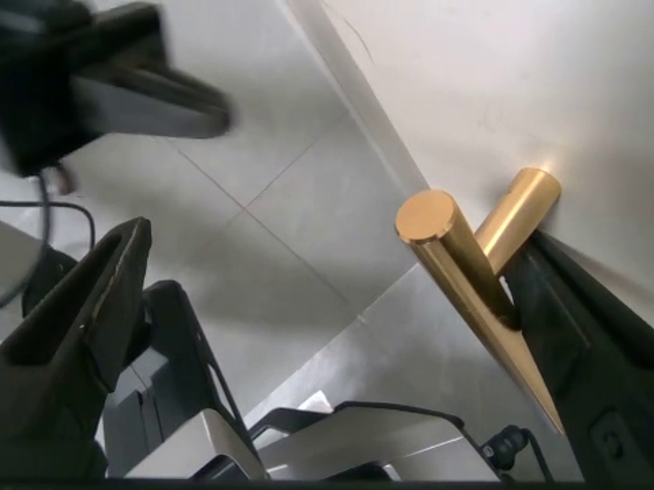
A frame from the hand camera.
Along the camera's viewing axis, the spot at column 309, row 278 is 80.1 cm out.
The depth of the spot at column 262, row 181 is 65.1 cm.
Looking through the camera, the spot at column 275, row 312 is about 81.8 cm away.
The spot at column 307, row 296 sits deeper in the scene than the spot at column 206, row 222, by 17.0 cm.
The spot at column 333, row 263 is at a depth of 80.1 cm.
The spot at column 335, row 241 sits 77.4 cm from the camera.
